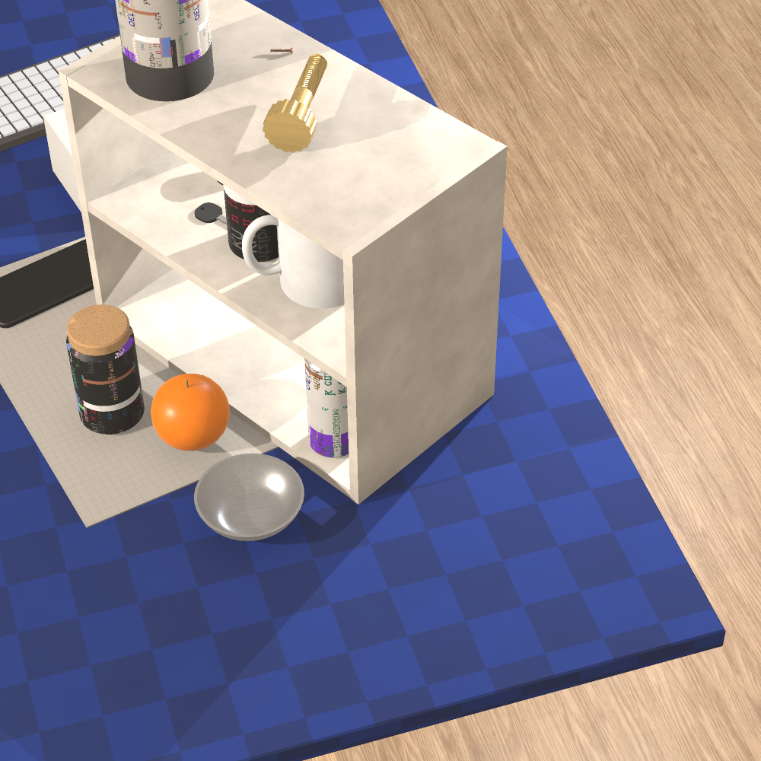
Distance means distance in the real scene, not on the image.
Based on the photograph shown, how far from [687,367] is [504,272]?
912 millimetres

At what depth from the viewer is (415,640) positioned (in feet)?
5.806

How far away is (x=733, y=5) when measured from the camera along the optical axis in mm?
3671

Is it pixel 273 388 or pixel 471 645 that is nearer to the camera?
pixel 471 645

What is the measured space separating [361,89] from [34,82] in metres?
0.705

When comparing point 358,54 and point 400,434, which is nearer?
point 400,434

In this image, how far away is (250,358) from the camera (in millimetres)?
2019

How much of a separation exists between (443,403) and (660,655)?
1.141 feet

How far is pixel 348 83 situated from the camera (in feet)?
5.972

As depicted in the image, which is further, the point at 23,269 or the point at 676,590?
the point at 23,269

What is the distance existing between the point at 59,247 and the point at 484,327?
22.19 inches

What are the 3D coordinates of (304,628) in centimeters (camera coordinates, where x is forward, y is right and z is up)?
(178.1, -7.4, -24.0)

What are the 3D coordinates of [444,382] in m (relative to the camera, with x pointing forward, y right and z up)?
(1.895, 0.066, -0.002)

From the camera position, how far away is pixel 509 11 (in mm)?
3664

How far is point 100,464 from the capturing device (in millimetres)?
1928

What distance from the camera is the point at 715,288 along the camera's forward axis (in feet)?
10.162

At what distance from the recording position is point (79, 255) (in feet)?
7.035
